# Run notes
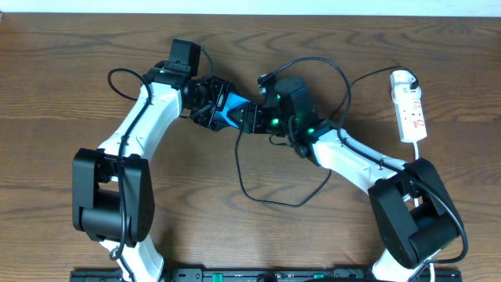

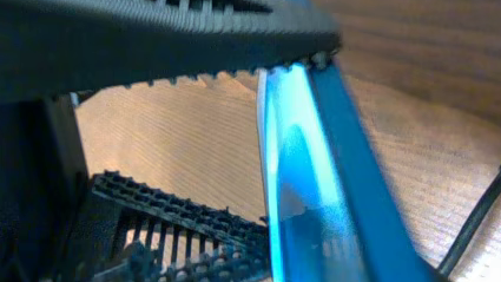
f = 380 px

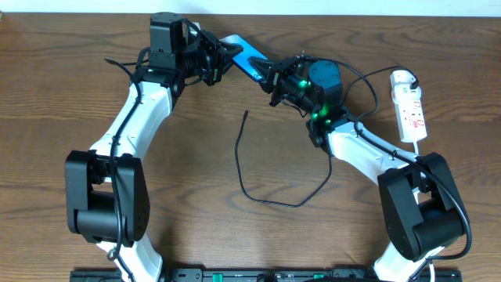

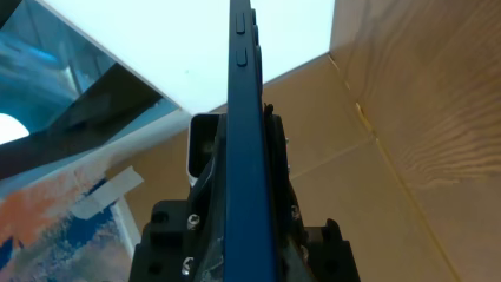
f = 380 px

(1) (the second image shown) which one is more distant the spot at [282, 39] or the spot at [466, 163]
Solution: the spot at [466, 163]
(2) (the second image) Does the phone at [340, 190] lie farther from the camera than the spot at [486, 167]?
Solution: no
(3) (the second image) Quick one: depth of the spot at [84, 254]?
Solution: 12.5 cm
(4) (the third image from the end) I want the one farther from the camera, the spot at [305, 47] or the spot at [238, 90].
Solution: the spot at [238, 90]
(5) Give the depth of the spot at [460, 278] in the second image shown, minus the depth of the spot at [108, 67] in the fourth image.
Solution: -57.2 cm
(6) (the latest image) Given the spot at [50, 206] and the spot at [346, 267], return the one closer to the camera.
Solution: the spot at [346, 267]
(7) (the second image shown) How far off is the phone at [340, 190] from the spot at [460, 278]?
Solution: 14.4 cm
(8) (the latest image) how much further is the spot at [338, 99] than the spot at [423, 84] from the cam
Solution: 38.6 cm
